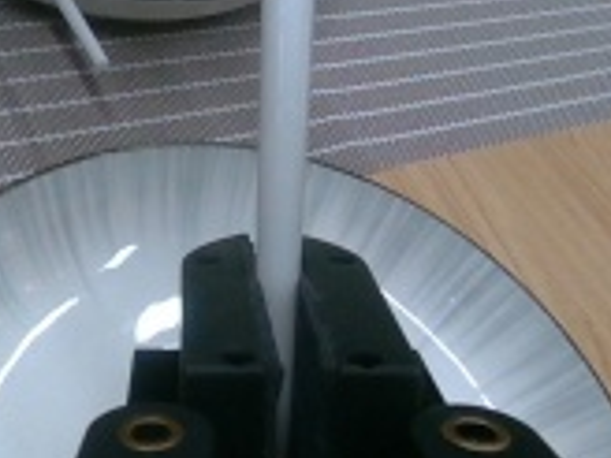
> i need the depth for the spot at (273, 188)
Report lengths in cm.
Around 9.5 cm.
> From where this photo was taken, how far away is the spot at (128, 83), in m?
The depth is 0.271 m.
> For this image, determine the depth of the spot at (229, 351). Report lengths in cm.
7.9 cm or so.
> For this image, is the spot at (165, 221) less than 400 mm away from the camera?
yes
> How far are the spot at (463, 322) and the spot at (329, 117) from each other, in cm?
10.6 cm
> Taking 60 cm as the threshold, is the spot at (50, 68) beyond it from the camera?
no
